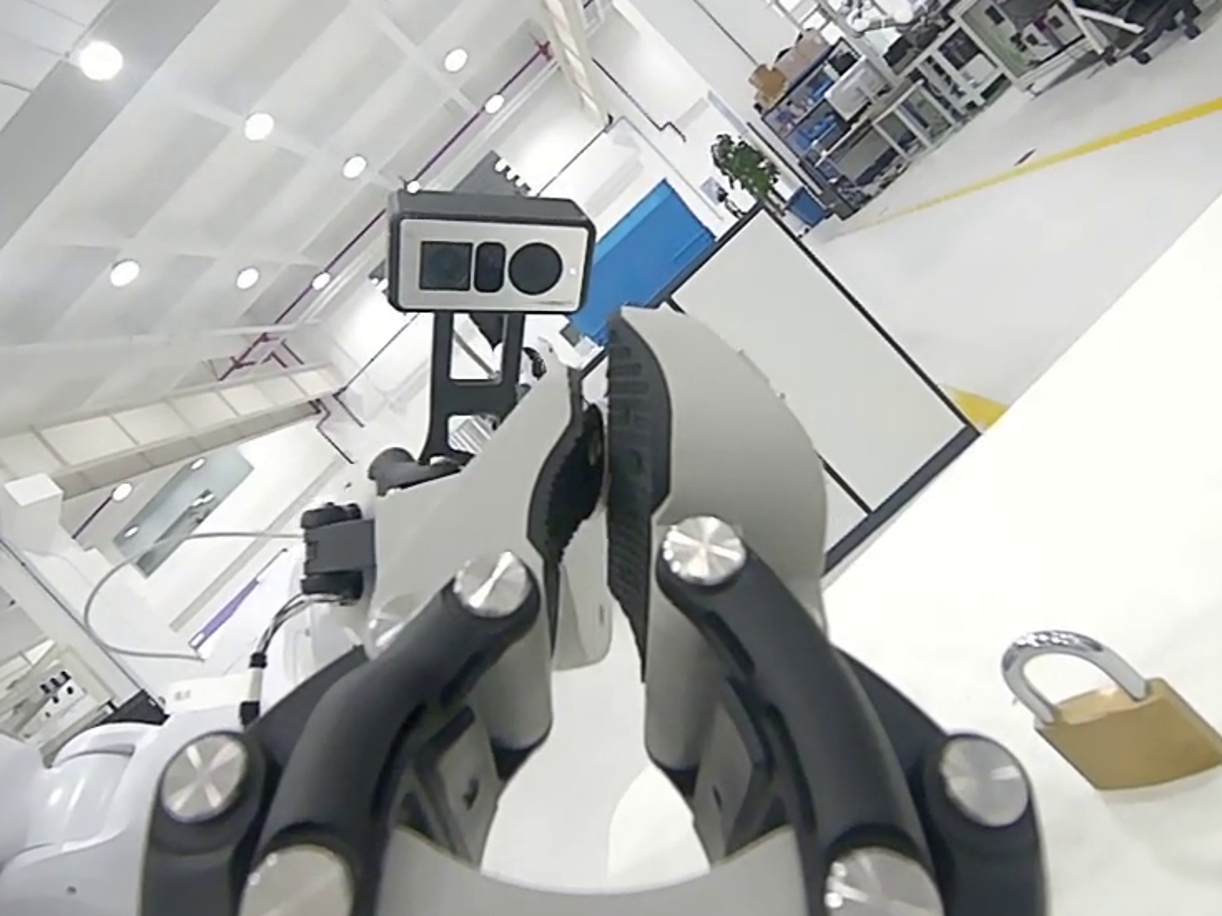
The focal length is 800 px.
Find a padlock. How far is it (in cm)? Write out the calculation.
Location: (1113, 717)
Edge pixels: (1026, 635), (1177, 780)
Size in the image = √((1177 − 1026)² + (780 − 635)²) = 209 px
True size ≈ 6.3 cm
Depth = focal length × true size ÷ size in the image = 800 × 6.3 ÷ 209 = 24.1 cm
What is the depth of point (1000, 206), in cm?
388.1
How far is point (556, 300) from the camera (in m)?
0.260
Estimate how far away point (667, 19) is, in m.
5.200
